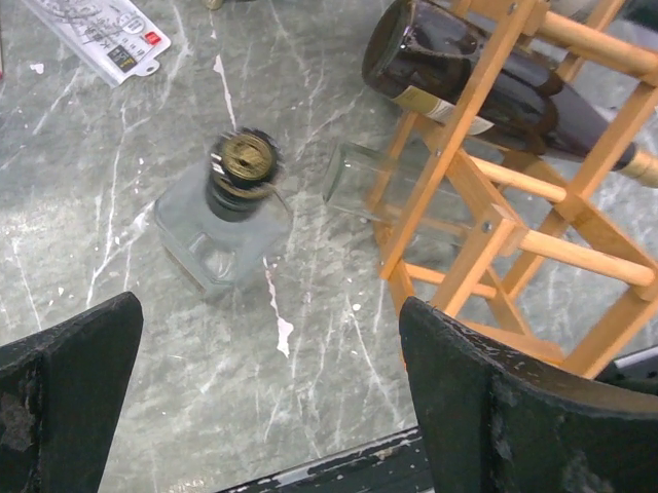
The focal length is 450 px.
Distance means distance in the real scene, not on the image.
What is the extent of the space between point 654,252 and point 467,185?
1.475 ft

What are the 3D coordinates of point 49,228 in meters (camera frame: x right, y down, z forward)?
(-0.258, -0.017, 0.387)

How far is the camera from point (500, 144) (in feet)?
1.300

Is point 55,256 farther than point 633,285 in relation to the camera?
Yes

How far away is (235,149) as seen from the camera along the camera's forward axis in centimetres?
16.6

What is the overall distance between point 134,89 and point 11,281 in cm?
21.9

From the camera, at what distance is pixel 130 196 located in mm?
415

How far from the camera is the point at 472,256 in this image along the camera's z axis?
267 mm

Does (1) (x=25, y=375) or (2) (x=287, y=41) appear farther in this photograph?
(2) (x=287, y=41)

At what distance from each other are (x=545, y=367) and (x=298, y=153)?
1.354 ft

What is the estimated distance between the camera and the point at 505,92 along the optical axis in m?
0.357

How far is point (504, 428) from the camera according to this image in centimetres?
8.1

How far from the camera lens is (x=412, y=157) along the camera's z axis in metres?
0.519

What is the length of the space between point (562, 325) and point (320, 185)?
13.06 inches

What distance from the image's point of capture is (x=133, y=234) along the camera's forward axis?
16.12 inches

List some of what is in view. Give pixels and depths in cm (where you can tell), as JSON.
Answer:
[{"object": "dark wine bottle", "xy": [523, 101], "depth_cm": 36.8}, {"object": "printed packet", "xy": [100, 31], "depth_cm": 42.9}, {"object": "clear square glass bottle", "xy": [228, 216]}]

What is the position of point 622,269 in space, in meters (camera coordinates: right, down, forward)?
(0.174, 0.014, 0.279)

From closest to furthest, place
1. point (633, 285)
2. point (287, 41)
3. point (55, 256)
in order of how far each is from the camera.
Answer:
point (633, 285) → point (55, 256) → point (287, 41)
